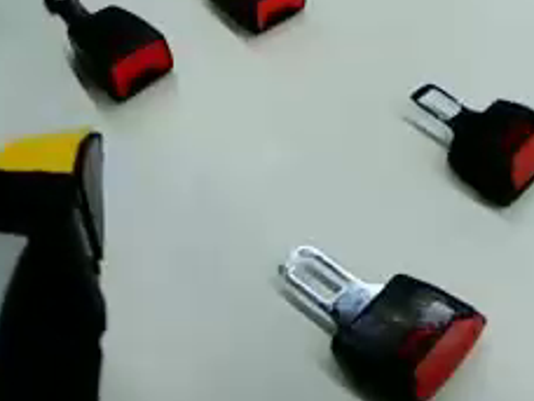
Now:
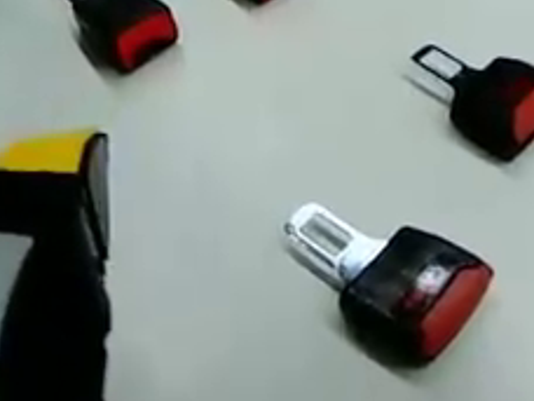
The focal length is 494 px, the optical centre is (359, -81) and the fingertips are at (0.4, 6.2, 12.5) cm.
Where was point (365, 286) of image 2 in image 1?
[358, 332]
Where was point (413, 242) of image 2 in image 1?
[407, 289]
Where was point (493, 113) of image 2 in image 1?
[491, 158]
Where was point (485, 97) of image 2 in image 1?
[484, 141]
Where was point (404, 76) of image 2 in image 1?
[402, 116]
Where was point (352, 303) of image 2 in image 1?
[345, 349]
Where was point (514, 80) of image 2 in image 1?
[513, 125]
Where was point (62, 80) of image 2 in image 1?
[55, 103]
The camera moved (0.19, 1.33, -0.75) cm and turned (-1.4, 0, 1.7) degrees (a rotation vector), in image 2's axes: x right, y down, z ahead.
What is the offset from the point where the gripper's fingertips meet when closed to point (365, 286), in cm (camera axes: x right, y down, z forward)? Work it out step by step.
Same point in image 1: (358, 332)
Lens distortion: too large to triangulate
Depth ≈ 14.6 cm
Right of the camera ≈ 0.2 cm
Down from the camera ≈ 13.6 cm
From the fingertips = (right, down, depth) - fingertips = (0.2, 13.6, 14.6) - (0.4, 6.2, 12.5) = (-0.2, 7.4, 2.1) cm
Is that point where the fingertips would close? no
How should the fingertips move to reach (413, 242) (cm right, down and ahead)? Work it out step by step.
Same point in image 1: (407, 289)
Lens distortion: too large to triangulate
Depth ≈ 16.3 cm
Right of the camera ≈ 2.1 cm
Down from the camera ≈ 12.7 cm
From the fingertips = (right, down, depth) - fingertips = (2.1, 12.7, 16.3) - (0.4, 6.2, 12.5) = (1.7, 6.5, 3.8) cm
Is that point where the fingertips would close? no
